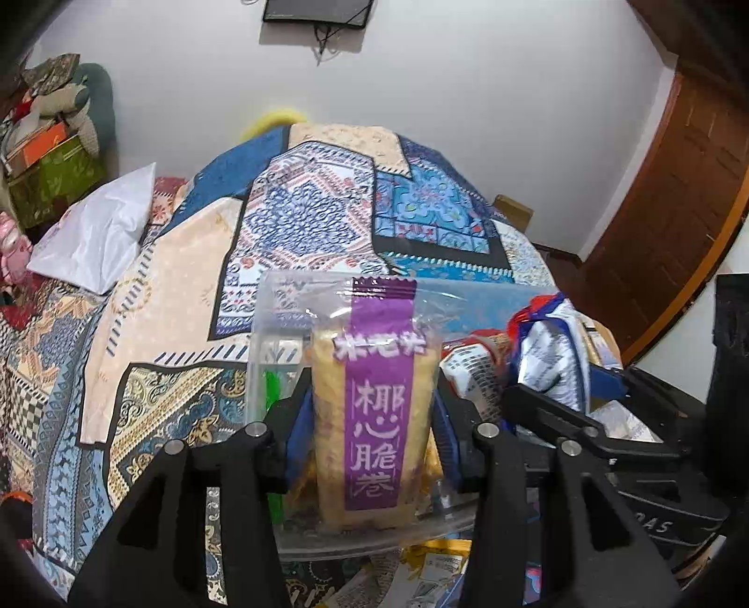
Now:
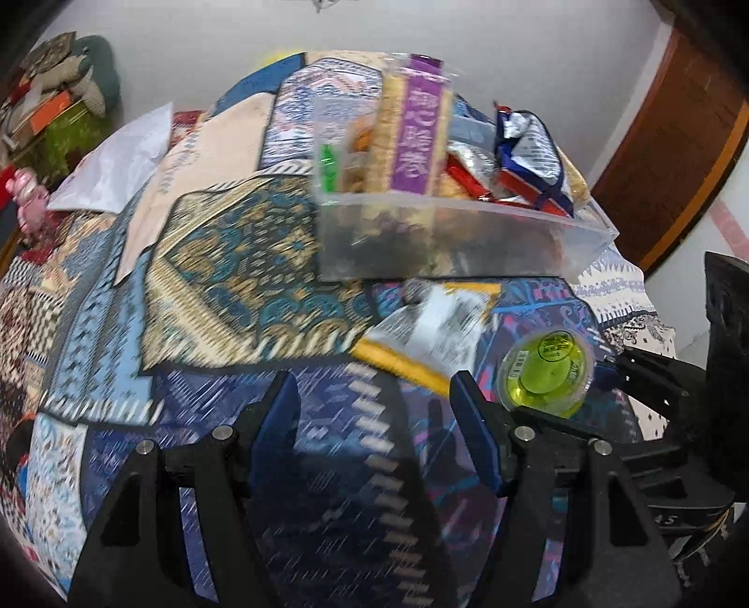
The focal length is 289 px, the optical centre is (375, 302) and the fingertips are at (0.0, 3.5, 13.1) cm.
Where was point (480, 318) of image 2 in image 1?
[445, 585]
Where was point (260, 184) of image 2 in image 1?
[208, 379]
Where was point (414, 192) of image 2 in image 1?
[379, 508]
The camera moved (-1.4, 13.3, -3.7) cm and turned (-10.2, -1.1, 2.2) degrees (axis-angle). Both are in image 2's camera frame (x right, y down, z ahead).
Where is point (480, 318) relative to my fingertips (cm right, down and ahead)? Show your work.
In image 1: (445, 585)
Lens distortion: too large to triangulate
Depth by eye ≈ 16.5 cm
Right of the camera ≈ 6.3 cm
Down from the camera ≈ 1.0 cm
From the fingertips = (right, down, depth) − fingertips = (6.3, 1.0, 16.5) − (0.0, 3.5, 13.1) = (6.3, -2.5, 3.4) cm
Would closing now pinch that exact spot? no
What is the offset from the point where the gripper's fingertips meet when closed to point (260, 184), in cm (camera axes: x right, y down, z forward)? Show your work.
In image 1: (208, 379)
Lens distortion: too large to triangulate
Depth by eye ≈ 22.8 cm
Right of the camera ≈ -10.3 cm
Down from the camera ≈ -10.5 cm
From the fingertips = (right, down, depth) − fingertips = (-10.3, -10.5, 22.8) − (0.0, 3.5, 13.1) = (-10.3, -14.0, 9.7) cm
Would closing now pinch that exact spot? no
